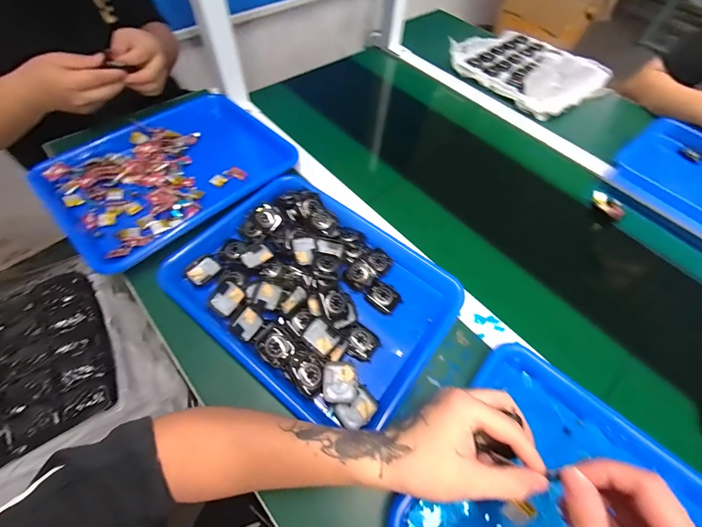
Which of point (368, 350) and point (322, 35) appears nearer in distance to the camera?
point (368, 350)

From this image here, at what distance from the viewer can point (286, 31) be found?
1176mm

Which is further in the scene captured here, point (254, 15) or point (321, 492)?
point (254, 15)

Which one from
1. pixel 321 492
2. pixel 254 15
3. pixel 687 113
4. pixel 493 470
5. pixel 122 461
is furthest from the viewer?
pixel 254 15

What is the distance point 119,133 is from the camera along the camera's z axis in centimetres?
49.7

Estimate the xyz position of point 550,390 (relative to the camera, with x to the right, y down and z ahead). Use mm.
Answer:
(233, 147, 354)

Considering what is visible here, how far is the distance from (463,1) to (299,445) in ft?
7.010

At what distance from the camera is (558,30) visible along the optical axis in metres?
1.439

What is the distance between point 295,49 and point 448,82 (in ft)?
2.861

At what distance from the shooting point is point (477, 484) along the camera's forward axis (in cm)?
21.7

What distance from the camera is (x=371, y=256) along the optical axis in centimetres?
42.0

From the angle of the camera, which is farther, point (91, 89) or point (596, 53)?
point (596, 53)

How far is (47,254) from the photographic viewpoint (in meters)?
1.101

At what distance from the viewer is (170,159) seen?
19.22 inches

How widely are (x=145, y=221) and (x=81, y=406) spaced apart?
0.257m

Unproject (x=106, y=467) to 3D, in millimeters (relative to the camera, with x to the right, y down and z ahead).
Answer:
(-196, 163, 244)

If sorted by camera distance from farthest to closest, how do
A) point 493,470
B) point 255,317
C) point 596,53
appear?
point 596,53 > point 255,317 > point 493,470

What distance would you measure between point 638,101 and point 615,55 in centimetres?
172.2

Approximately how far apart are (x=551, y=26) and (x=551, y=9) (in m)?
0.067

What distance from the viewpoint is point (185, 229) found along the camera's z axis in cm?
42.0

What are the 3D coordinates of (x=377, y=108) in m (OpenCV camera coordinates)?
(0.075, -0.440, 0.862)

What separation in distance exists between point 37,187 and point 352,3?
132.6cm

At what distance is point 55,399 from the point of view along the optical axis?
0.398 meters
